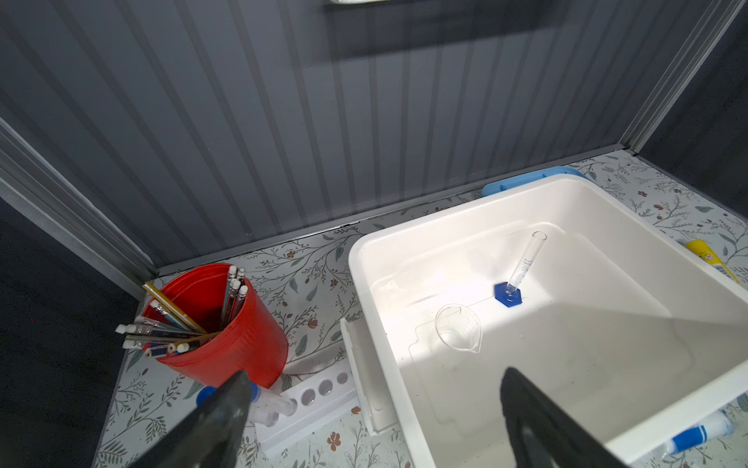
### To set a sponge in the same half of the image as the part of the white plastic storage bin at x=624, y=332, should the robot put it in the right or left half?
right

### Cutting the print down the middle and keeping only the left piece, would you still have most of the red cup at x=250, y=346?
yes

